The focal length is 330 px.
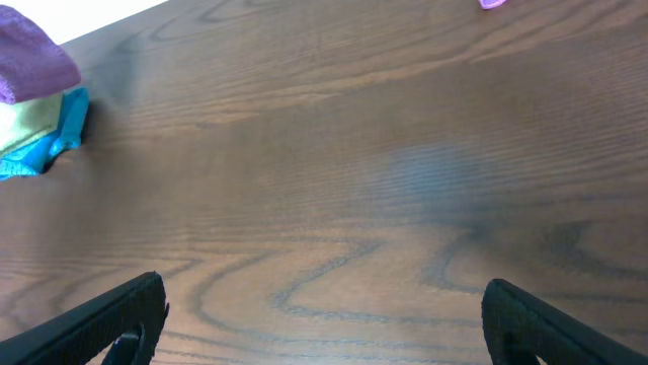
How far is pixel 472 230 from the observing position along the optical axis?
0.892 ft

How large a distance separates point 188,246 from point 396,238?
0.228 metres

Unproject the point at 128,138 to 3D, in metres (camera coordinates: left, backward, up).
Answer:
(0.291, -0.492, 0.064)

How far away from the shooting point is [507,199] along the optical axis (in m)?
0.273

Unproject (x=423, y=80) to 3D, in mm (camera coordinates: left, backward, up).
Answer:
(-111, -352, 108)

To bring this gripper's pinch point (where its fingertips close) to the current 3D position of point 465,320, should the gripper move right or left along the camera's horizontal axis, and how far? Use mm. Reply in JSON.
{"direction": "right", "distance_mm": 109}

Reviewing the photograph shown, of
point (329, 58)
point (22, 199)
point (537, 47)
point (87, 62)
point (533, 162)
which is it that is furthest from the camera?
point (87, 62)

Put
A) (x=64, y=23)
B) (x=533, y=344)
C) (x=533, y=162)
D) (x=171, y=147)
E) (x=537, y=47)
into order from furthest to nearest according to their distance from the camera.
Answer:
(x=64, y=23)
(x=171, y=147)
(x=537, y=47)
(x=533, y=162)
(x=533, y=344)

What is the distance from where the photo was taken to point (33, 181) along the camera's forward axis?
0.529m

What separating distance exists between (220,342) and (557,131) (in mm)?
358

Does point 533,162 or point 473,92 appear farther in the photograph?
point 473,92

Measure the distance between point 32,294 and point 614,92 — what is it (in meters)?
0.675

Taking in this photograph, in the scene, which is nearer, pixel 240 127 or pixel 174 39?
pixel 240 127

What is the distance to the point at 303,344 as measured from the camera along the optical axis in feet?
0.917

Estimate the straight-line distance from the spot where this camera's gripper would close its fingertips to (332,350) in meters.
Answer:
0.204

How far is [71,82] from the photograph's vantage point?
0.441 metres

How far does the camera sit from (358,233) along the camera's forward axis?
0.305 metres

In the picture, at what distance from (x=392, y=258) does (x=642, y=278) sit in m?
0.169

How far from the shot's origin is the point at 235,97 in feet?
1.462

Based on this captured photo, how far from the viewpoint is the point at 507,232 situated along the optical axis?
0.262 meters

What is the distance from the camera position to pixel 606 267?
0.231 meters

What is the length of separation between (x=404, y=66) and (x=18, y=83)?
1.478 ft

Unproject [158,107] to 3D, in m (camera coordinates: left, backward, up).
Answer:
(0.247, -0.498, 0.111)

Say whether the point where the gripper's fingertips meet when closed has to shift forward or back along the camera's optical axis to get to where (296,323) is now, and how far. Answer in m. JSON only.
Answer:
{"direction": "forward", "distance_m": 0.194}

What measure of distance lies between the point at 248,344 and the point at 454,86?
0.320 meters

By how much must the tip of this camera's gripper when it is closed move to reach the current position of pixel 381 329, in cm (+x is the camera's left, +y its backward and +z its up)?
(-4.9, -16.9, -8.4)

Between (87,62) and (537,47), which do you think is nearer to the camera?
(537,47)
